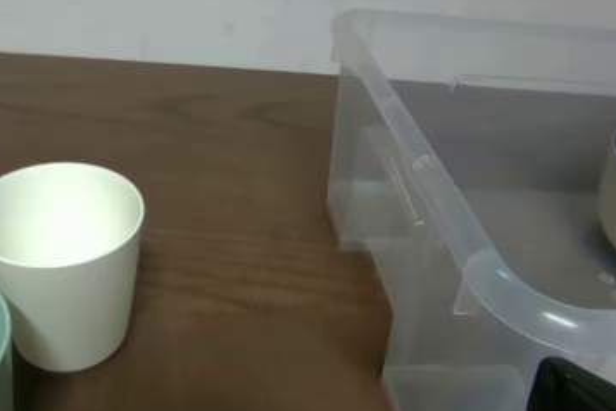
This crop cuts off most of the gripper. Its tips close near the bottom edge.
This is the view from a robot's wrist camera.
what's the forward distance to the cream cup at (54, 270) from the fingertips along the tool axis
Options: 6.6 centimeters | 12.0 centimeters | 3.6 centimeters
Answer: 12.0 centimeters
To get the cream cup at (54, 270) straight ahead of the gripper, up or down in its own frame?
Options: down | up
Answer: down
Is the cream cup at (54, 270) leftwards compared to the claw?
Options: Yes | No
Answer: Yes
